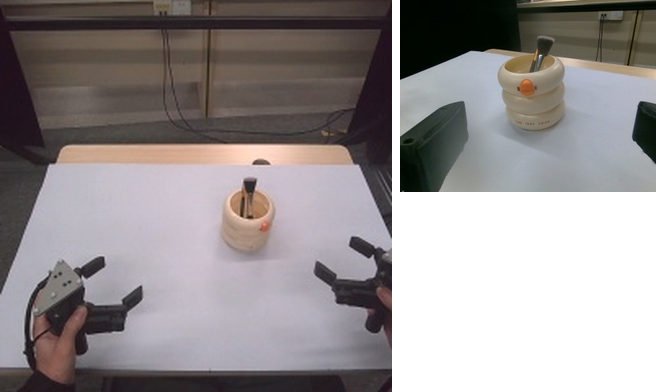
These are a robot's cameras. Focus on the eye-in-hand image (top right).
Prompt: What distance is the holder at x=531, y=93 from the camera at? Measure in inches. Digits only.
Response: 9.0

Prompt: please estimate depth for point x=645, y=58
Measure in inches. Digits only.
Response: 51.8

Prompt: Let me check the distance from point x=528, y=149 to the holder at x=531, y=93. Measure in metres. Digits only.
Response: 0.083

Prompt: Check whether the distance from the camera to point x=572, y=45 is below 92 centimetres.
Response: No

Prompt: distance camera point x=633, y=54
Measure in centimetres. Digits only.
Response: 135.3

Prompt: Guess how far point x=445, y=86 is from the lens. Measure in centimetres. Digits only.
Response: 46.2

